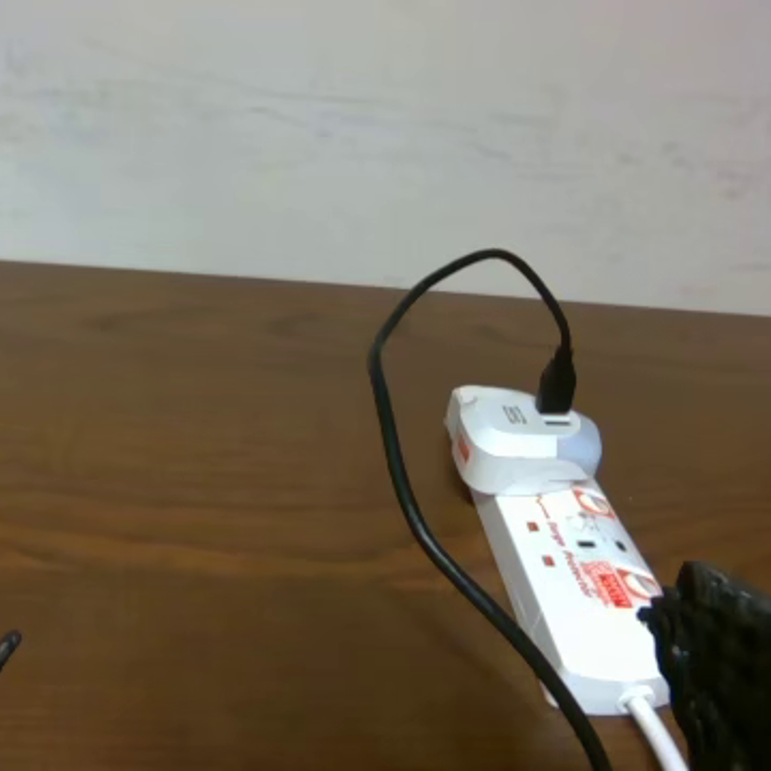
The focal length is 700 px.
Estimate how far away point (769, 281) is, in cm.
63.9
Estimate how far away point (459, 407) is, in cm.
36.3
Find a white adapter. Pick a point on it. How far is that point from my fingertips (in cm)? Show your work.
Where the fingertips would meet: pixel (298, 637), depth ~ 9.5 cm
White adapter: pixel (527, 452), depth ~ 34.3 cm
Ahead = object depth - fingertip depth = 34.3 - 9.5 = 24.8 cm
Right of the fingertips ~ 11.3 cm
Down from the fingertips ~ 0.0 cm
Total distance = sqrt(ahead**2 + right**2 + down**2) = sqrt(24.8**2 + 11.3**2 + 0.0**2) = 27.3 cm
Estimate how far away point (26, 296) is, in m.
0.557
